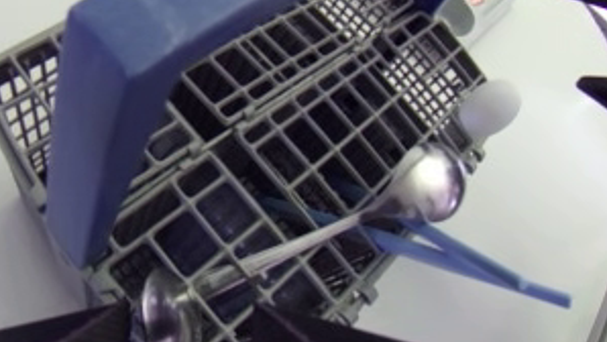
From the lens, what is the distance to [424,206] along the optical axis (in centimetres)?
15.3

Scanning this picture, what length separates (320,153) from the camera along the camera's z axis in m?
0.17

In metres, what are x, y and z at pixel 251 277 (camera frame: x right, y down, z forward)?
(-0.014, 0.031, 0.129)

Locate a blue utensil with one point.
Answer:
[493, 273]

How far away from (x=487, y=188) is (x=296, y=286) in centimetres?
30.3

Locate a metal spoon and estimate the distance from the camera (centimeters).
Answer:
(432, 184), 15.4 centimeters

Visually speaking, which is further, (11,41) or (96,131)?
(11,41)

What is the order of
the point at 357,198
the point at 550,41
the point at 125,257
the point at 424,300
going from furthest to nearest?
the point at 550,41
the point at 424,300
the point at 357,198
the point at 125,257

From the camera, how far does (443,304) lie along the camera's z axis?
0.32m

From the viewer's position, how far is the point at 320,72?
0.19 metres

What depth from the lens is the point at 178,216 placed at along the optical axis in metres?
0.13

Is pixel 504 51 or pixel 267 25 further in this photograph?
pixel 504 51

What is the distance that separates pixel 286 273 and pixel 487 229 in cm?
28.7

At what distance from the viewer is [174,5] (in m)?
0.06

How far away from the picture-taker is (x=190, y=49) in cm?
5.9

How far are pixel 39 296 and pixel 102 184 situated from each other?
0.588ft

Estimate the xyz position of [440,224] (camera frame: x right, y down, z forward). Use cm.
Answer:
(10.9, 4.0, 34.9)

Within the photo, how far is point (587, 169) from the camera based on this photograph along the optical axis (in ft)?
1.64

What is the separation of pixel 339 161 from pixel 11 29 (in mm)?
251
